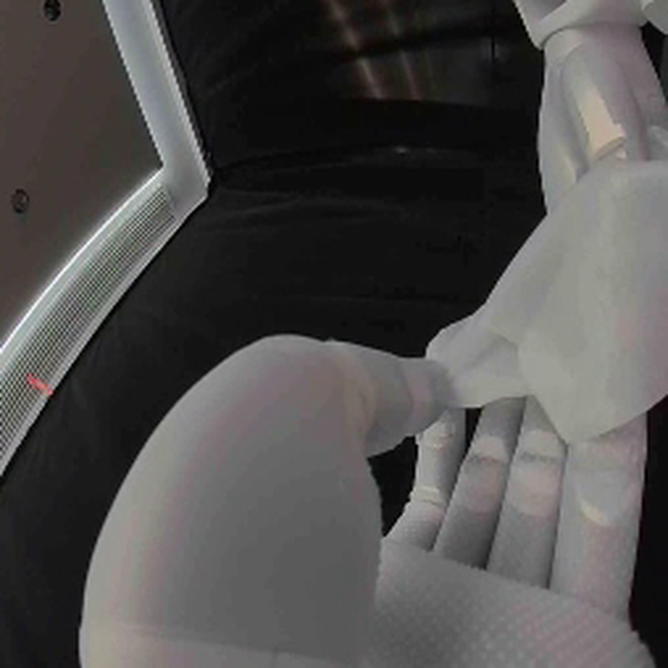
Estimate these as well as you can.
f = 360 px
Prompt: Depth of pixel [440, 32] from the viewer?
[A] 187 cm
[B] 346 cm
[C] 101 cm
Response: [C] 101 cm

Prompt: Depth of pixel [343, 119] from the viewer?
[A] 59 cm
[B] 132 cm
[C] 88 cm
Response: [B] 132 cm

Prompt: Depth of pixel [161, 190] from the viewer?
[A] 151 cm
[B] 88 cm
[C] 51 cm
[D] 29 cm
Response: [A] 151 cm

